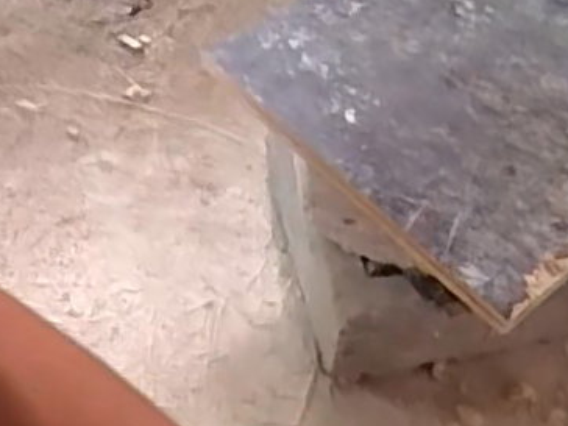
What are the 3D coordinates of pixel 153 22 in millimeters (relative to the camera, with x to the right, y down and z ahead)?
(-119, -174, 804)

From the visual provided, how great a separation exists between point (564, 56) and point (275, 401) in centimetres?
29.2

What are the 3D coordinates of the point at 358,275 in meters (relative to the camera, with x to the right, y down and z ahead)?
(0.046, 0.038, 0.548)

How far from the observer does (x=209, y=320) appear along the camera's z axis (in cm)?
62.2

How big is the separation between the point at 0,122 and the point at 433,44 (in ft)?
1.20

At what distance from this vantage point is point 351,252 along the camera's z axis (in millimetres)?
545

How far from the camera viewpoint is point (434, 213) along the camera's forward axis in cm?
48.2

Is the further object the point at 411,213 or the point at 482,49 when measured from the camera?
the point at 482,49

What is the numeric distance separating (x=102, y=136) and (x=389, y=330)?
30.9cm

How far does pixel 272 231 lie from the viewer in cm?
67.5

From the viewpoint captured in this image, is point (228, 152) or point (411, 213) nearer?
point (411, 213)

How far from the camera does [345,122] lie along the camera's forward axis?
1.690ft

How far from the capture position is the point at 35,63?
2.513 ft

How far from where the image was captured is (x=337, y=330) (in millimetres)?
547

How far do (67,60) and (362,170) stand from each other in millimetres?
386

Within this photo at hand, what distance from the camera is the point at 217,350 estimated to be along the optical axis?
60.6 cm

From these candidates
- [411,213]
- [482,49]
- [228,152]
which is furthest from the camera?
[228,152]

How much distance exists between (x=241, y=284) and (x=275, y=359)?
0.221 ft

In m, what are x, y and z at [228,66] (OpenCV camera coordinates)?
(-0.034, -0.091, 0.544)

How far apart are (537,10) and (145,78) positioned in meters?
0.34

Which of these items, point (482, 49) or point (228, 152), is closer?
point (482, 49)

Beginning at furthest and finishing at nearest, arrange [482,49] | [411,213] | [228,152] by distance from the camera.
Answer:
[228,152] → [482,49] → [411,213]

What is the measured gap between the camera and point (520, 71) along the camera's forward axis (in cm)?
55.1
